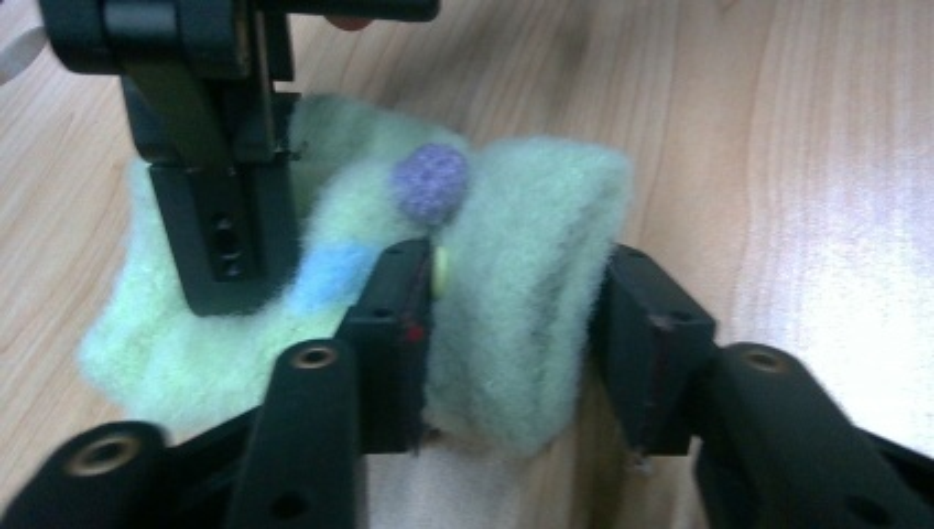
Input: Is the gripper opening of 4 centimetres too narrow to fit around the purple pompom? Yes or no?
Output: No
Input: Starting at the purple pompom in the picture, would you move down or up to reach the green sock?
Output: down
